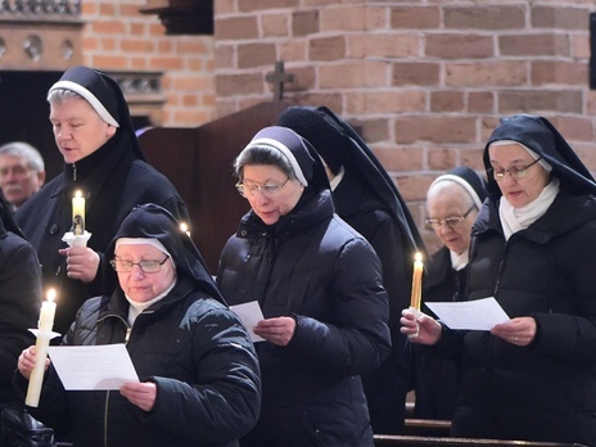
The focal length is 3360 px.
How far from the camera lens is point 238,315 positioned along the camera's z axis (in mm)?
9605

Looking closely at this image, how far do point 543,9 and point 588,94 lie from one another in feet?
1.49

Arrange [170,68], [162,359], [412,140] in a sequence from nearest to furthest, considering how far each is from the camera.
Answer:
[162,359], [412,140], [170,68]

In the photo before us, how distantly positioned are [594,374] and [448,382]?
2025 mm

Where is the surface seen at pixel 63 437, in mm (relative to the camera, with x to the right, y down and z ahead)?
(-756, 690, 10833)

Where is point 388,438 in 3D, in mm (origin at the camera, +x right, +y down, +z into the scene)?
(295, 700, 10942)

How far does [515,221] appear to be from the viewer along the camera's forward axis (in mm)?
10486

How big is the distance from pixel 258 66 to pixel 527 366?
4409 millimetres

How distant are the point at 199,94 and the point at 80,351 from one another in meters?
18.5

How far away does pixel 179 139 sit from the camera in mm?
14350

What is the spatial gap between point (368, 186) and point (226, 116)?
2.95 meters

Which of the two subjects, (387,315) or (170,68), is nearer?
(387,315)

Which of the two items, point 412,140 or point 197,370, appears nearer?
point 197,370

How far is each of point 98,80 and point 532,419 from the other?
1.73 meters

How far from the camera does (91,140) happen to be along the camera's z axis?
1063 centimetres

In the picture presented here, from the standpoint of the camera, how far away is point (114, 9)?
85.8ft

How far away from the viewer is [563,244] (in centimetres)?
1031

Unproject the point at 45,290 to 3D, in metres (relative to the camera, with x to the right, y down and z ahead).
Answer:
(-0.80, 0.21, 10.63)

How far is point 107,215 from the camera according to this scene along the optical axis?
10639mm

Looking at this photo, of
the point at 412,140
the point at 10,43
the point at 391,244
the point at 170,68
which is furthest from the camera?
the point at 170,68

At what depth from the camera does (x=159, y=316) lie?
351 inches

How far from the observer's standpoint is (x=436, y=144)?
13.8 m

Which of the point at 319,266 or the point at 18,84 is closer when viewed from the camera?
the point at 319,266
